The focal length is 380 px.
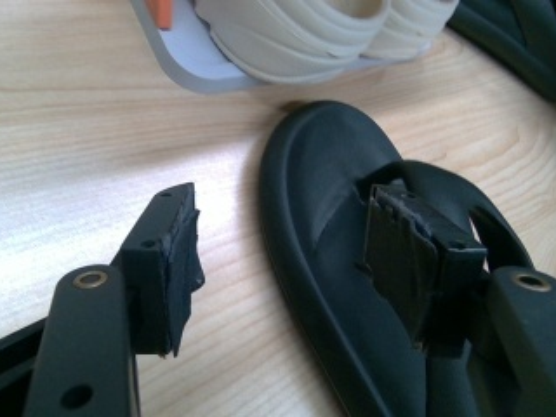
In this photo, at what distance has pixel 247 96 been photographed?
0.212m

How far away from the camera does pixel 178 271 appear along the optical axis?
83 mm

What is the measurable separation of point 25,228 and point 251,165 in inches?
4.23

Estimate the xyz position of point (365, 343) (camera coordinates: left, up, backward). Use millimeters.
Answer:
(-38, -59, -169)

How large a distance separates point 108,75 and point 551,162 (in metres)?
0.418

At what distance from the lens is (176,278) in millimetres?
81

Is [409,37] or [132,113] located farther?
[409,37]

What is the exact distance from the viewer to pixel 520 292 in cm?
7.0

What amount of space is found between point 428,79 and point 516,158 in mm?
117

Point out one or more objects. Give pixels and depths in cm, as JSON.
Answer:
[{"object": "white two-level shoe rack", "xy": [181, 61], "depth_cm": 18.1}]

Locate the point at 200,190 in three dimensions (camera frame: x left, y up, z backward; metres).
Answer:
(0.037, 0.009, -0.177)

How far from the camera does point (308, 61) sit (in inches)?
7.37

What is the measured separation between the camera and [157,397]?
0.456 ft

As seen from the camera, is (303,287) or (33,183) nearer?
(33,183)

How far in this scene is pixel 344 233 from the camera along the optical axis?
0.640 feet

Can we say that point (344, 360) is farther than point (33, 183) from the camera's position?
Yes

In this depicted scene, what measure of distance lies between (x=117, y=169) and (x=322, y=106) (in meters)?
0.115

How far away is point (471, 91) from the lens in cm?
35.9
